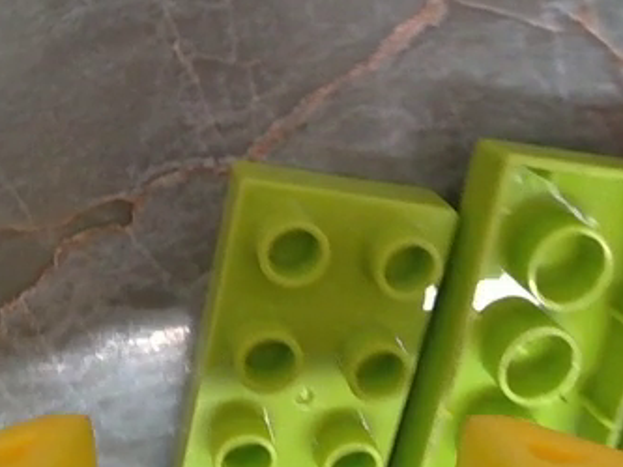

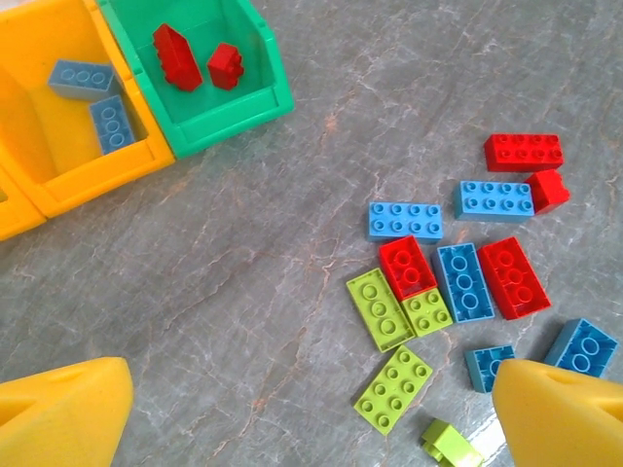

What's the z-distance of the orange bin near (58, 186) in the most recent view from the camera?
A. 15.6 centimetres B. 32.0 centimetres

B

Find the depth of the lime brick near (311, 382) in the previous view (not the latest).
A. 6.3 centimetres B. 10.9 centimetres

B

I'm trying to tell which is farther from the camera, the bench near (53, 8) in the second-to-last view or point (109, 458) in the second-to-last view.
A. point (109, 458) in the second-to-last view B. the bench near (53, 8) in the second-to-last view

A

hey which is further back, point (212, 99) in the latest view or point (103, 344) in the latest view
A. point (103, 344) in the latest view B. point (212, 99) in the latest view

B

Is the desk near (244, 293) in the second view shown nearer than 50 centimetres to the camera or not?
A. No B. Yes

B

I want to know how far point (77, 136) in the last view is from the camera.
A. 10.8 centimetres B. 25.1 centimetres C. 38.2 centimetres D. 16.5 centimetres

C

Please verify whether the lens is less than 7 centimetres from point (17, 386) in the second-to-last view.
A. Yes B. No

B

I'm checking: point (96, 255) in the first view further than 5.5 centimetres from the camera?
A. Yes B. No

A

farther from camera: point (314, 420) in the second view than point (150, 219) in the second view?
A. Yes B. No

B

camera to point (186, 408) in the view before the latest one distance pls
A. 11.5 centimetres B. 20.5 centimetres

A

